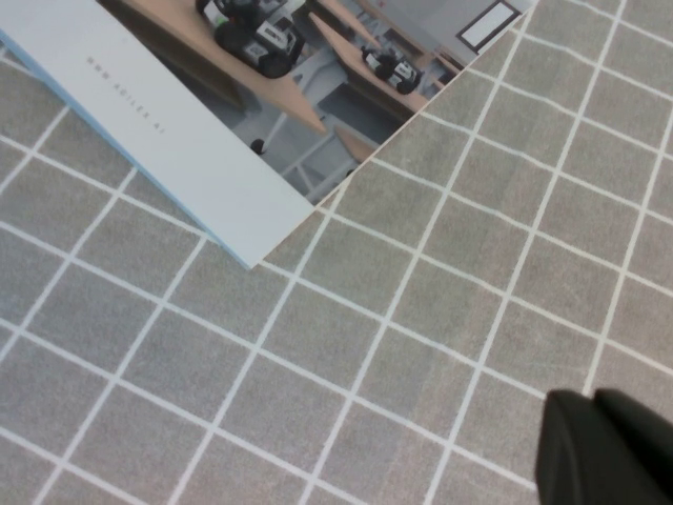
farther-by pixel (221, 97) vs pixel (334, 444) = 5.0 centimetres
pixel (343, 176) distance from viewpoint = 31.9 centimetres
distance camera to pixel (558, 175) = 33.6 centimetres
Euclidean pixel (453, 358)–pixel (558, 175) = 11.8 centimetres
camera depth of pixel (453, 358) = 29.5 centimetres
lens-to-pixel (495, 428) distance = 28.6 centimetres
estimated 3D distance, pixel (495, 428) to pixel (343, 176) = 14.0 centimetres
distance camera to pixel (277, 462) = 27.0 centimetres
